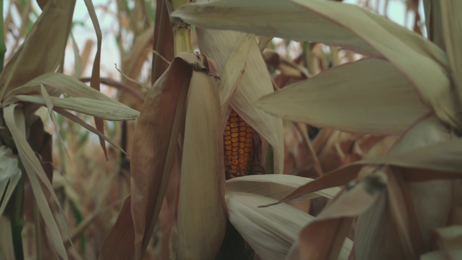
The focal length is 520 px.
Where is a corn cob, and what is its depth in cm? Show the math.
Pixel: (237, 146)
Edge pixels: (237, 113), (237, 176)
Apparent size = 176 - 113 = 63 px
Actual size ≈ 7.1 cm
Depth = focal length * actual size / apparent size = 520 * 7.1 / 63 = 58.6 cm
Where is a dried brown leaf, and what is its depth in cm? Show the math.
Pixel: (156, 148)
Edge pixels: (136, 256), (175, 57)
Apparent size = sqrt((175 - 136)^2 + (256 - 57)^2) = 203 px
Actual size ≈ 20.3 cm
Depth = focal length * actual size / apparent size = 520 * 20.3 / 203 = 52.0 cm
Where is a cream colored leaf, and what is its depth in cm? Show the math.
Pixel: (350, 99)
Edge pixels: (257, 102), (418, 99)
Apparent size = sqrt((418 - 257)^2 + (102 - 99)^2) = 161 px
Actual size ≈ 13.3 cm
Depth = focal length * actual size / apparent size = 520 * 13.3 / 161 = 43.0 cm
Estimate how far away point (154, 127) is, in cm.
52.2
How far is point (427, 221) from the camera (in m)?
0.407
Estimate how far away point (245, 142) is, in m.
0.594
